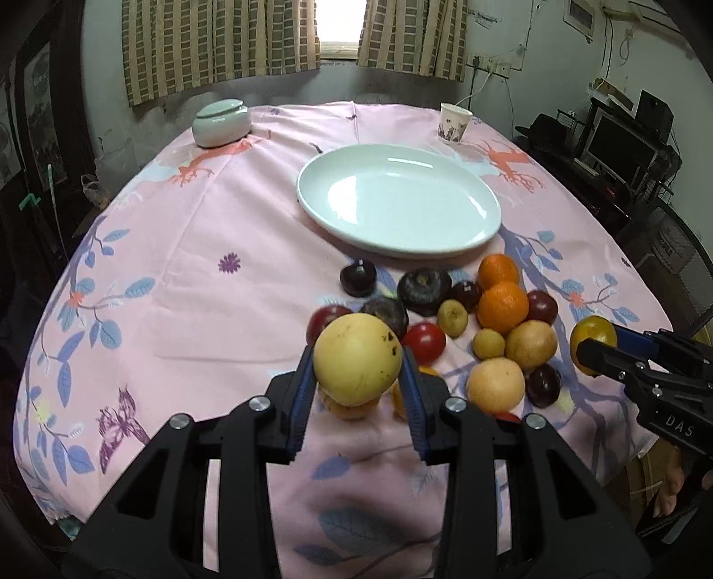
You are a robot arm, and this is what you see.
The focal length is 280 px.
Of the empty white oval plate and the yellow pear, which one is farther from the camera?
A. the yellow pear
B. the empty white oval plate
B

Teleop here, how wide is the yellow pear so I can set the jaws?
A. 0.005 m
B. 0.018 m
C. 0.010 m
D. 0.035 m
D

How far back from the lens is the lidded white bowl?
A. 0.441 m
B. 0.827 m
C. 1.549 m
A

depth of the paper cup
A. 0.476 m
B. 0.903 m
A

